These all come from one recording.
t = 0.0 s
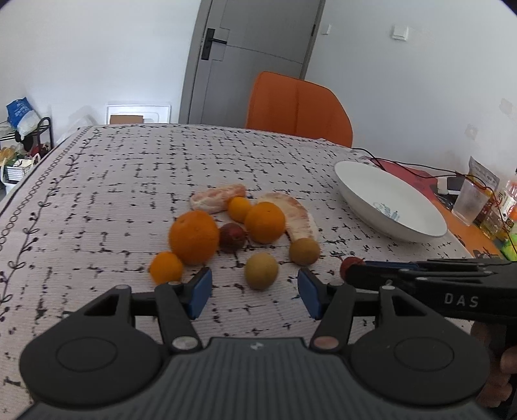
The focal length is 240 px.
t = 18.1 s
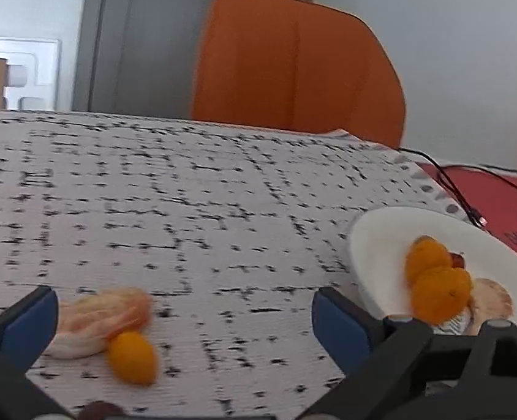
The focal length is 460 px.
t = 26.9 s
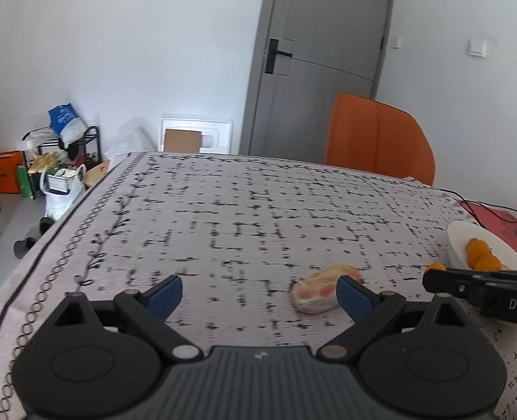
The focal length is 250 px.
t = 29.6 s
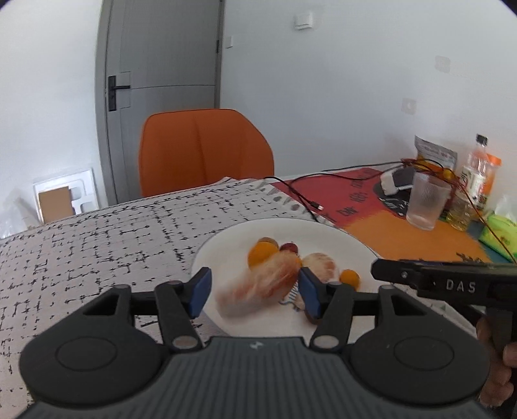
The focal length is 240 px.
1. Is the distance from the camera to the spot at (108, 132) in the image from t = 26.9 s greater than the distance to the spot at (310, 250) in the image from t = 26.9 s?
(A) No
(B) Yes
(B) Yes
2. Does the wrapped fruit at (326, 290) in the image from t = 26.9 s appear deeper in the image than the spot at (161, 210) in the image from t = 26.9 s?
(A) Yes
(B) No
(B) No
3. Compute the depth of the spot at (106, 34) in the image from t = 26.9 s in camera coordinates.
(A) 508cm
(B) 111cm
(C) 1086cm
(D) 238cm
(B) 111cm
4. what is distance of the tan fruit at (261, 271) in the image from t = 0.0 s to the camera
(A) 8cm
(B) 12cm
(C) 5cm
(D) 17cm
(D) 17cm
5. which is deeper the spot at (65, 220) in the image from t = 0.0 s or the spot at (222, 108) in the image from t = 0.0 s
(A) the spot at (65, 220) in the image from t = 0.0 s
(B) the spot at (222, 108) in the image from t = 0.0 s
(B) the spot at (222, 108) in the image from t = 0.0 s
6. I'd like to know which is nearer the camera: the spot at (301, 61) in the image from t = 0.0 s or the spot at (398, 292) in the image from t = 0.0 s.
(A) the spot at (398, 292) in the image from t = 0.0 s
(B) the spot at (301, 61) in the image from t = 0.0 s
(A) the spot at (398, 292) in the image from t = 0.0 s
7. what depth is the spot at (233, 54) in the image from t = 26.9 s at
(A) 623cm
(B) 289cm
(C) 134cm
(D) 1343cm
(C) 134cm
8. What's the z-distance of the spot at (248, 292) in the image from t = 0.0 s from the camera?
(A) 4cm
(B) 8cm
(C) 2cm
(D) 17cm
(D) 17cm
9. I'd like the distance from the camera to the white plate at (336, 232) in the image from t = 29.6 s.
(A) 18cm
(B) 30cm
(B) 30cm
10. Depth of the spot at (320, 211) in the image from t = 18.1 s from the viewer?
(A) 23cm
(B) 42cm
(B) 42cm
